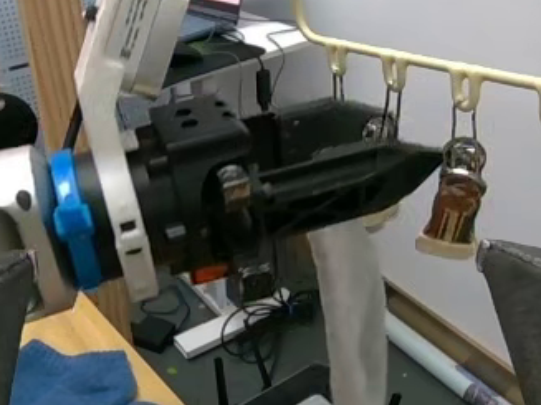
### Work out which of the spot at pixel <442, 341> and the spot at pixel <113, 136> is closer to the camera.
spot at pixel <113, 136>

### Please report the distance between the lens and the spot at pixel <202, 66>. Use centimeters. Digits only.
105.5

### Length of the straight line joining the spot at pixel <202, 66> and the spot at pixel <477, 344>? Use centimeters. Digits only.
70.7

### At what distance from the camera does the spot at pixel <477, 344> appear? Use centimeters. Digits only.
122.8

